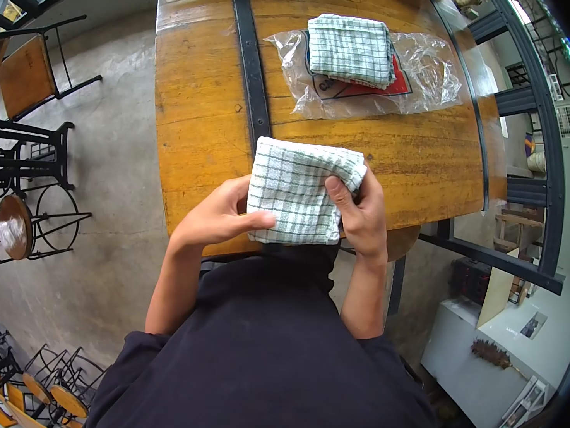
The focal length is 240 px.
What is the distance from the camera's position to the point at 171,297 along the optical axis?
0.307 m

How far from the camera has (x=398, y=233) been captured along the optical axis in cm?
79.4

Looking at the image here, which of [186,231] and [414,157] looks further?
[414,157]

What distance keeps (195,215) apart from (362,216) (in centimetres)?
19.0

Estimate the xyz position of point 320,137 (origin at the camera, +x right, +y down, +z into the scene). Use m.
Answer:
(0.059, -0.121, 0.362)

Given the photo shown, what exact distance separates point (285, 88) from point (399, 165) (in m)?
0.241

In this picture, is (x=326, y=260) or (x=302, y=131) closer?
(x=302, y=131)

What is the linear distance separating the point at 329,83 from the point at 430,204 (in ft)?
0.992

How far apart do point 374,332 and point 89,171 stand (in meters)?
1.401

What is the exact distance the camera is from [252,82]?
327mm

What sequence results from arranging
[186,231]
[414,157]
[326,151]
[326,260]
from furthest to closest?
1. [326,260]
2. [414,157]
3. [186,231]
4. [326,151]

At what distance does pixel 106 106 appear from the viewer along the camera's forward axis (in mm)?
924

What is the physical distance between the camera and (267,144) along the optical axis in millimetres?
238

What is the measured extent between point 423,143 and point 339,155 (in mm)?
293

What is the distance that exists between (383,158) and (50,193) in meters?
1.583

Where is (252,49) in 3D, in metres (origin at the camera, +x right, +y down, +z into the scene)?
(-0.041, -0.271, 0.321)

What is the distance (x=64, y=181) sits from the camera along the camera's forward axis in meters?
0.852

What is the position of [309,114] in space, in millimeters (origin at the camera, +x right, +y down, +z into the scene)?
(41, -153, 344)

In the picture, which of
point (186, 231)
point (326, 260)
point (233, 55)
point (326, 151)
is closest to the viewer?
point (326, 151)

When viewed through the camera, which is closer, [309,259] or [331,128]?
[331,128]

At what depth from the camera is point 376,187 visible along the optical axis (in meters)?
0.252

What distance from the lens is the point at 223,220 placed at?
0.252 m

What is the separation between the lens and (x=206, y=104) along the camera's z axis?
12.85 inches
